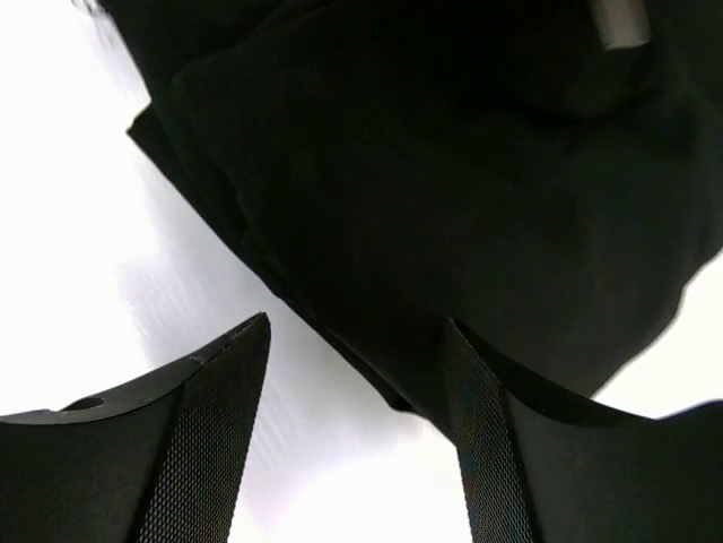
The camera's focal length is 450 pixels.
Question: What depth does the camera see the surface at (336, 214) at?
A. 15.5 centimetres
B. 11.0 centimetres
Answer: A.

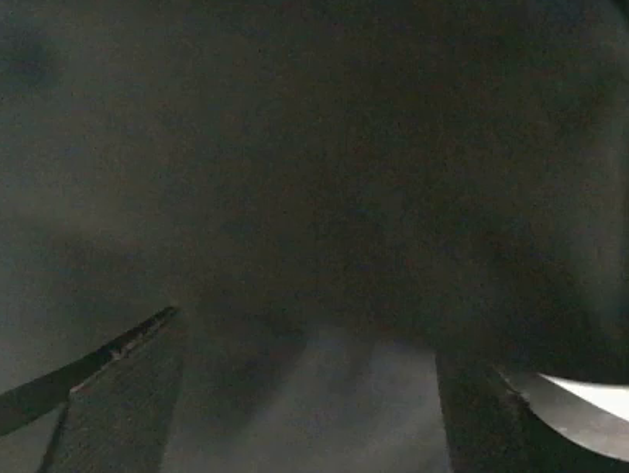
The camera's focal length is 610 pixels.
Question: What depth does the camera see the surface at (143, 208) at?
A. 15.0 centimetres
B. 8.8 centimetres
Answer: A.

